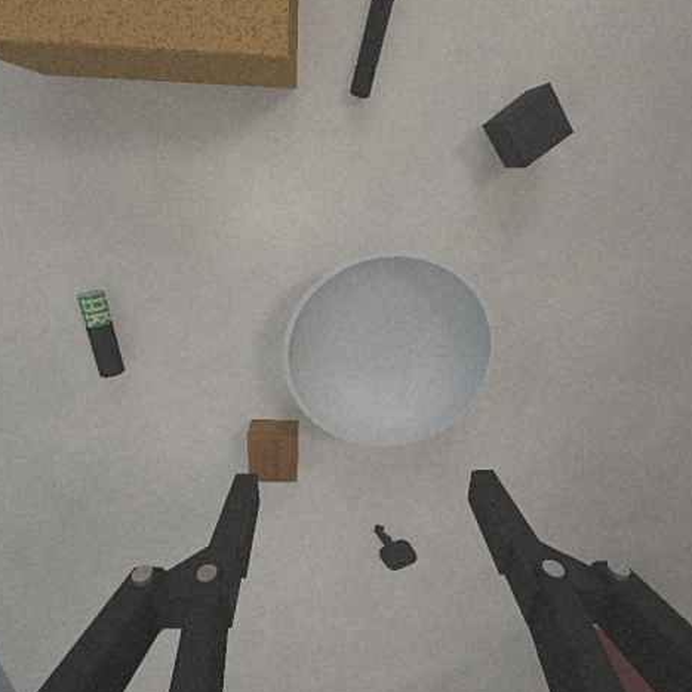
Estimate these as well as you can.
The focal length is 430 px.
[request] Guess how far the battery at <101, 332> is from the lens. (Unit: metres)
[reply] 0.239
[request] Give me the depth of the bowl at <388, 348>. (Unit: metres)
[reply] 0.265
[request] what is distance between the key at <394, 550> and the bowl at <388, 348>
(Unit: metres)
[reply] 0.168
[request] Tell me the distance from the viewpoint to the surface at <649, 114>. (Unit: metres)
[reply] 0.229
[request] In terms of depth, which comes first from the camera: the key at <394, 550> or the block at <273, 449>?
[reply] block
